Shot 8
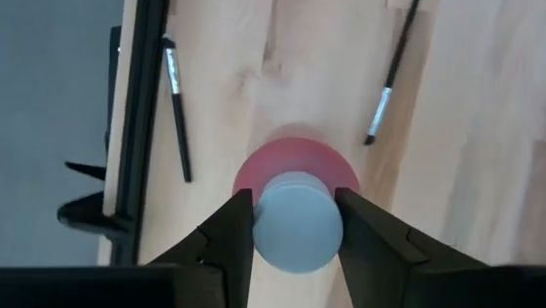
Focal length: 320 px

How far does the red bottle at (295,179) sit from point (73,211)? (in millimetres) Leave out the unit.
279

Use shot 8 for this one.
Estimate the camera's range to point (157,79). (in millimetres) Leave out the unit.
292

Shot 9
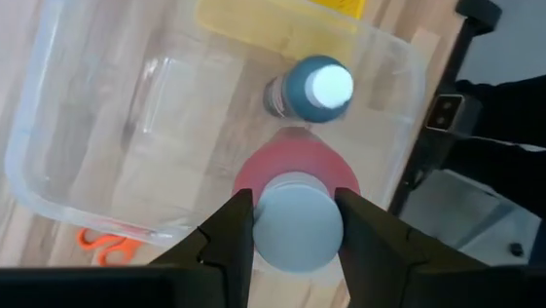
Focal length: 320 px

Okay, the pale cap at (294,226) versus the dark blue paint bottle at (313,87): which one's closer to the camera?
pale cap

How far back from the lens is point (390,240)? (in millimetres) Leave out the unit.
69

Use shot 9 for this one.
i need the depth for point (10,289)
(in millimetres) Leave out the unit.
34

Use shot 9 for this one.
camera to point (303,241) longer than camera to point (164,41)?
No

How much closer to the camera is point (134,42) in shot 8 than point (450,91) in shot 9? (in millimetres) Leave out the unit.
116

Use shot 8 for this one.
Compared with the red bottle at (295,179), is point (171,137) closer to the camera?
No

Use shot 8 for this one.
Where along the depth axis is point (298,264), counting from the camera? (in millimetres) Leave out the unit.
95

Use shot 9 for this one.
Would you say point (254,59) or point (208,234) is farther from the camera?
point (254,59)

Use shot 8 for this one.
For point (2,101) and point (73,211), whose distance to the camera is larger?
point (2,101)

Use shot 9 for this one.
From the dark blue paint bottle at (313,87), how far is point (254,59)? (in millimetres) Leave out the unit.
170

